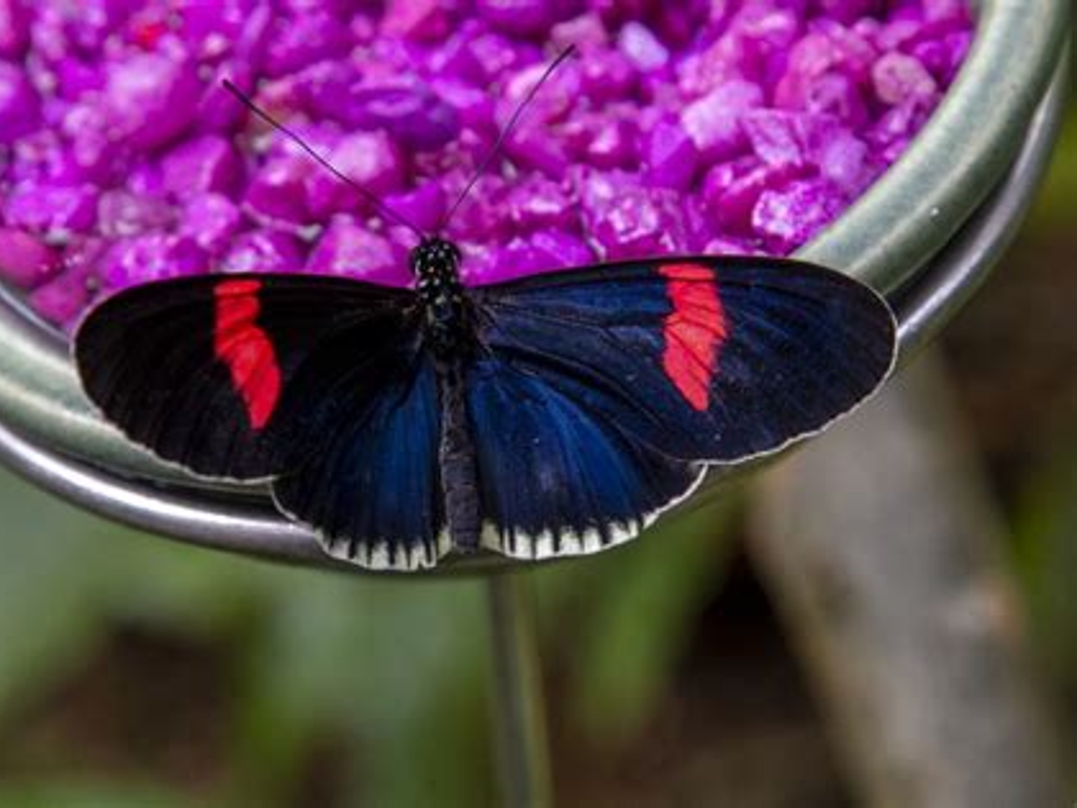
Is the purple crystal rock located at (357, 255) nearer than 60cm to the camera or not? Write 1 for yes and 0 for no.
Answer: 1
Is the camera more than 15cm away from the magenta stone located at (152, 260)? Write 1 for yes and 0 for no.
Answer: 1
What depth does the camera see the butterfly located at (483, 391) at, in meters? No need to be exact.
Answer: 0.28m
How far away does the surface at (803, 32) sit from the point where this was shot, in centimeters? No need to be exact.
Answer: 31cm
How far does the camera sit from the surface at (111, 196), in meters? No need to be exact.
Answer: 0.31m
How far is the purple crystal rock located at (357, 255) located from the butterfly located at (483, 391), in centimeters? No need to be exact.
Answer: 2cm
